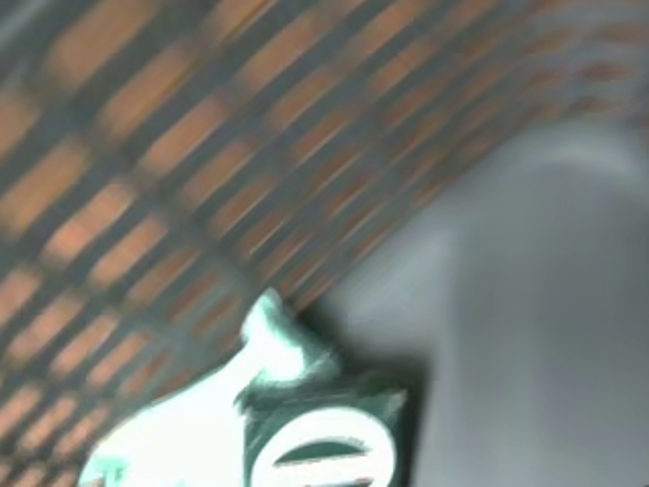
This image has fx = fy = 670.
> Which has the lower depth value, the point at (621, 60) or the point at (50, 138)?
The point at (50, 138).
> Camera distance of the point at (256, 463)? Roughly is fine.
0.25 metres.
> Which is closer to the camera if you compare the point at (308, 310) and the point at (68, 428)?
The point at (68, 428).
